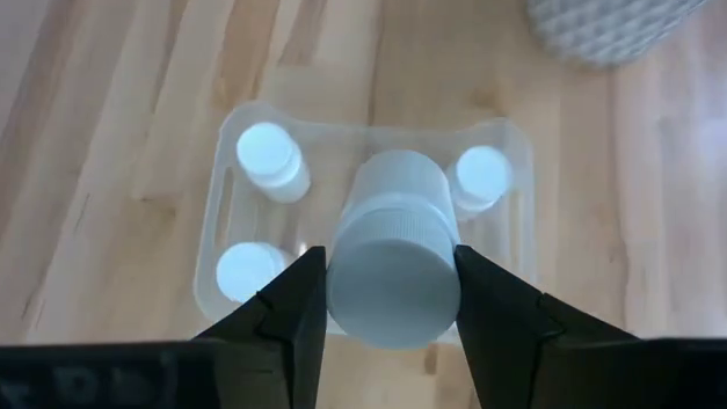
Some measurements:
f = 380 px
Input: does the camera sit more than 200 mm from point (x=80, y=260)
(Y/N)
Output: Y
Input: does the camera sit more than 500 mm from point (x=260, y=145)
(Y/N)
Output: N
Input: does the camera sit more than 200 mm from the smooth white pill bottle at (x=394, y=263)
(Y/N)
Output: N
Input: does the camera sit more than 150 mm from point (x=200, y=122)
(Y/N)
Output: Y
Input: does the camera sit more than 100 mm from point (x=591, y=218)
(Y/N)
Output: Y
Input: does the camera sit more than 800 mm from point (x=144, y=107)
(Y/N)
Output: N
